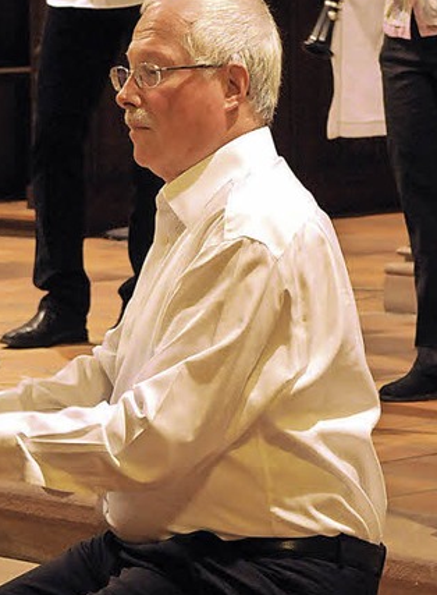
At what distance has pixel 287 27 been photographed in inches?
637

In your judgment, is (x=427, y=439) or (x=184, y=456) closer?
(x=184, y=456)

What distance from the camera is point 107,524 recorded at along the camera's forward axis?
578 cm

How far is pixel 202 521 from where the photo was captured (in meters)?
5.43

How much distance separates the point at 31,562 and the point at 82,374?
2.63 m

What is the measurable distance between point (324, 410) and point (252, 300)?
0.76 feet

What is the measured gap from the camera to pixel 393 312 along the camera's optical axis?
40.9ft

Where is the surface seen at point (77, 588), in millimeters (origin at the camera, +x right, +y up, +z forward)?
(-191, -392, 5764)

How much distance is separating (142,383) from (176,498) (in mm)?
282

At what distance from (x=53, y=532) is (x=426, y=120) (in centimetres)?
187

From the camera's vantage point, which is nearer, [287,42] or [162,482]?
[162,482]

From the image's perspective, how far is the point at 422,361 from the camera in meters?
9.89

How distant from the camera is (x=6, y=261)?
14326 mm

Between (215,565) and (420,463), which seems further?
(420,463)

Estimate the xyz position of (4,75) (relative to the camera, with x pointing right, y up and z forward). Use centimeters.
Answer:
(-84, 87, 1684)

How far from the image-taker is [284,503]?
540 cm

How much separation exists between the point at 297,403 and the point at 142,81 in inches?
20.0

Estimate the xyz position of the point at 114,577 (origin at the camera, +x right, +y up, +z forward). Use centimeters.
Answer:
(-13, -36, 555)

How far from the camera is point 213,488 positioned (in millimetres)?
5395

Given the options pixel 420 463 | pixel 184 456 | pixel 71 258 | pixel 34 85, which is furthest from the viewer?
pixel 34 85

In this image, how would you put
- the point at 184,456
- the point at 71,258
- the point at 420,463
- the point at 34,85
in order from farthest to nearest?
1. the point at 34,85
2. the point at 71,258
3. the point at 420,463
4. the point at 184,456

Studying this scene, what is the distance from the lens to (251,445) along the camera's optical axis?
534cm

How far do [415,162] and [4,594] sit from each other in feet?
13.9
